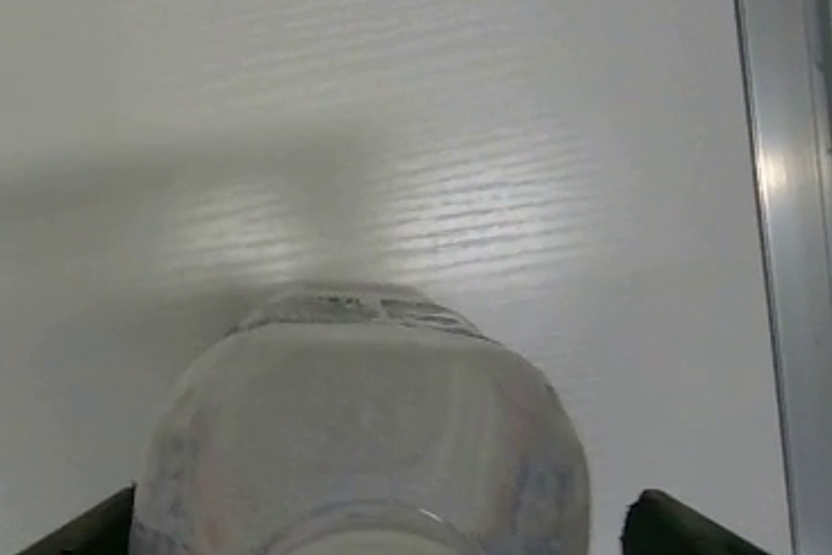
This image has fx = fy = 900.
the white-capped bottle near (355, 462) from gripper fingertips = 4.5 cm.
